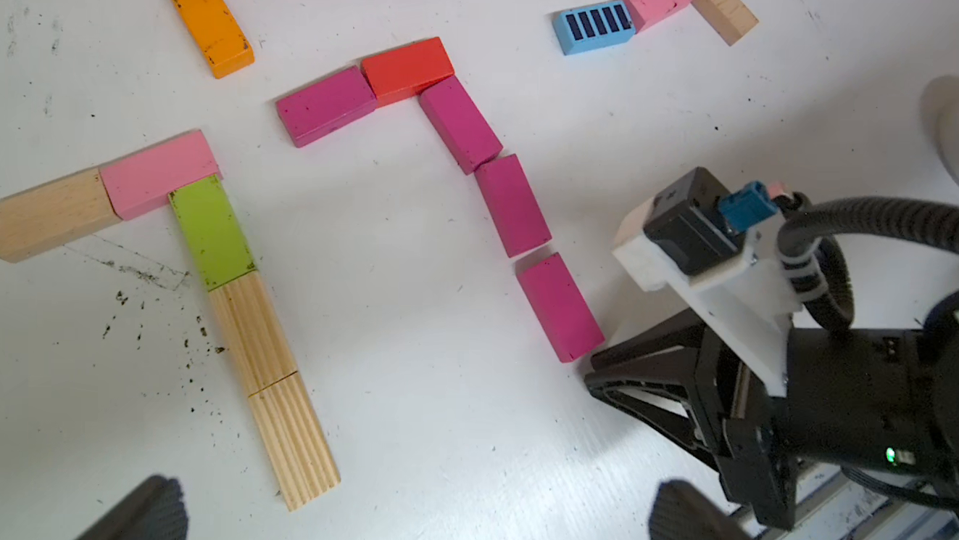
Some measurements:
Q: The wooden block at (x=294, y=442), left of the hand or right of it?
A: left
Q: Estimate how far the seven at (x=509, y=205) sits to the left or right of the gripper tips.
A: 5.8 centimeters right
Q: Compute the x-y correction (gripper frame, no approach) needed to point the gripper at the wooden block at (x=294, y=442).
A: 6.7 centimeters left, 12.3 centimeters down
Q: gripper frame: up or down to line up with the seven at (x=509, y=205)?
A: down
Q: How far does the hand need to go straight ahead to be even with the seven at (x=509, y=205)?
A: roughly 22.6 centimeters
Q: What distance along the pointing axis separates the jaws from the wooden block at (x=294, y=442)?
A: roughly 11.9 centimeters
